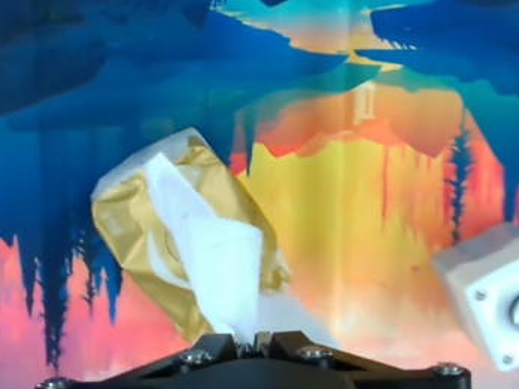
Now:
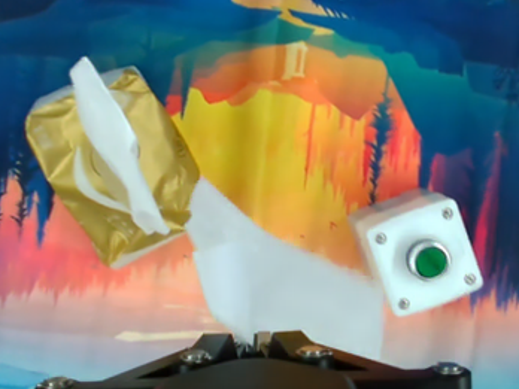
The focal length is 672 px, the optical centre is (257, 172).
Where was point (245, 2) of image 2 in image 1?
[305, 46]
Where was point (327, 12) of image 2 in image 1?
[393, 46]
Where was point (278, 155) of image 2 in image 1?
[352, 204]
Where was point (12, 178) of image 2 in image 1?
[77, 257]
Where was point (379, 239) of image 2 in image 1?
[478, 295]
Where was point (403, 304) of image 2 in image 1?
[507, 359]
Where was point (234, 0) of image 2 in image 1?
[293, 44]
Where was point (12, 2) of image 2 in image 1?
[55, 73]
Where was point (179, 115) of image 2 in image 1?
[245, 173]
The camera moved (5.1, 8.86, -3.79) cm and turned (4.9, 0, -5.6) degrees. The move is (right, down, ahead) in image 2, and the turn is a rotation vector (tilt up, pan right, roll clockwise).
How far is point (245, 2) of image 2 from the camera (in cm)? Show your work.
Same point in image 1: (305, 46)
Lens distortion: small
With the camera's turn undone = (305, 46) rotated by (-4.9, 0, 5.6) degrees = (314, 110)
Parallax in y = 110 - 2 = 108 px
Pixels from centre = 110 - 172 = -62 px
Depth = (focal length * move down - pixels from centre * move ahead) / parallax = (672 * 8.86 - (-62) * (-3.79)) / 108 = (5953.92 - 234.98) / 108 = 5718.94 / 108 = 53.0 cm
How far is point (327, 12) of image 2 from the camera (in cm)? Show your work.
Same point in image 1: (393, 46)
Lens distortion: small
With the camera's turn undone = (393, 46) rotated by (-4.9, 0, 5.6) degrees = (400, 118)
Parallax in y = 118 - 12 = 106 px
Pixels from centre = 118 - 172 = -54 px
Depth = (focal length * move down - pixels from centre * move ahead) / parallax = (672 * 8.86 - (-54) * (-3.79)) / 106 = (5953.92 - 204.66) / 106 = 5749.26 / 106 = 54.2 cm
